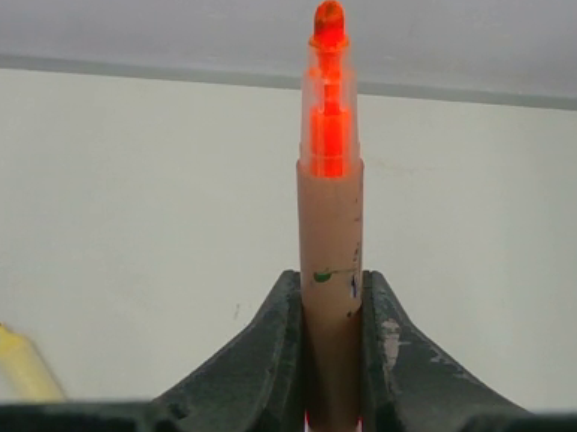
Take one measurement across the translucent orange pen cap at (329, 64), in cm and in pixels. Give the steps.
Real size ≈ 2.6 cm
Opposite edges: (329, 0), (329, 177)
Size in the image = 177 − 0 = 177 px
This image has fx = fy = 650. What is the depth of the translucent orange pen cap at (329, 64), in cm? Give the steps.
Distance from the camera = focal length × real size / size in the image = 650 × 2.6 / 177 = 9.5 cm
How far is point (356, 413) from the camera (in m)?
0.122
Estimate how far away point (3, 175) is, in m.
0.533
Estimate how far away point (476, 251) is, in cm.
53.6
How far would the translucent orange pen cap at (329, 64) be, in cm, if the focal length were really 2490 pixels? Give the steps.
Distance from the camera = focal length × real size / size in the image = 2490 × 2.6 / 177 = 36.6 cm
